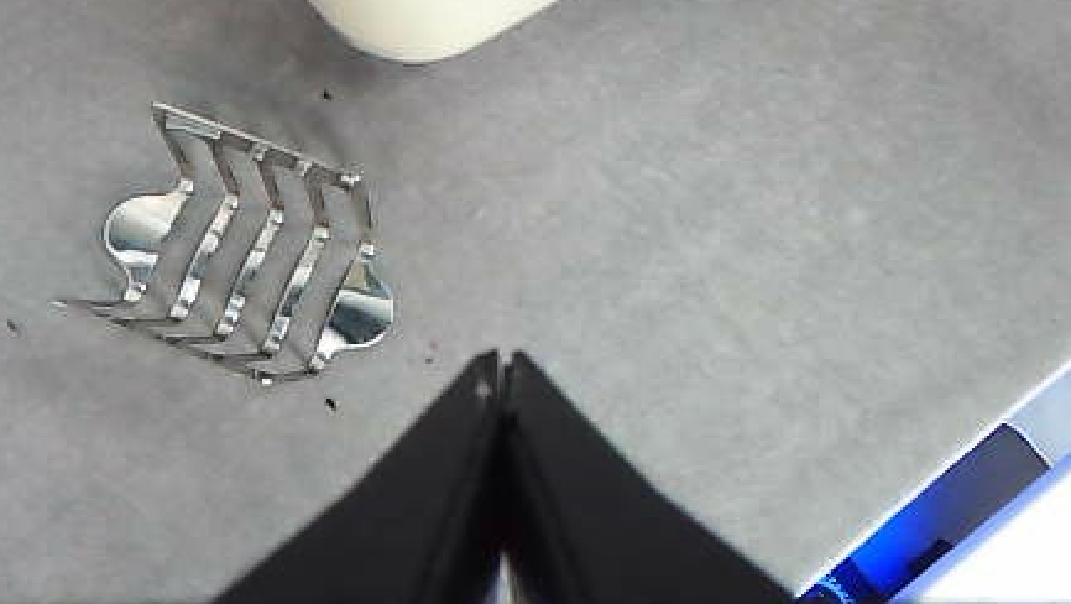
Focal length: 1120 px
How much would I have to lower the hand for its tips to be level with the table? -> The tips are 300 millimetres up.
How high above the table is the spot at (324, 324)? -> Its height is 0 millimetres.
